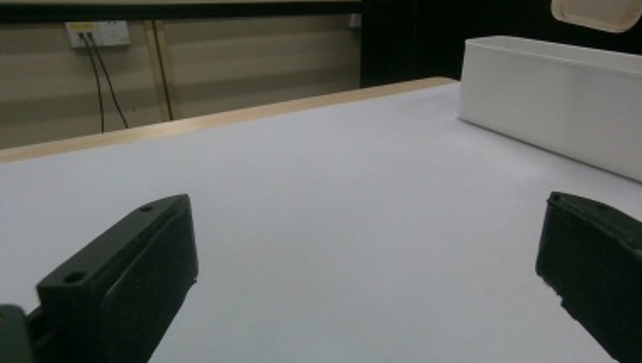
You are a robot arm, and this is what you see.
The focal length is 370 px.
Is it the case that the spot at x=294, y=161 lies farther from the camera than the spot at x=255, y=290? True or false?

true

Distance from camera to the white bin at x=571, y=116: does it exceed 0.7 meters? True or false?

false

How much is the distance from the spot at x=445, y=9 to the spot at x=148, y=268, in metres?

1.374

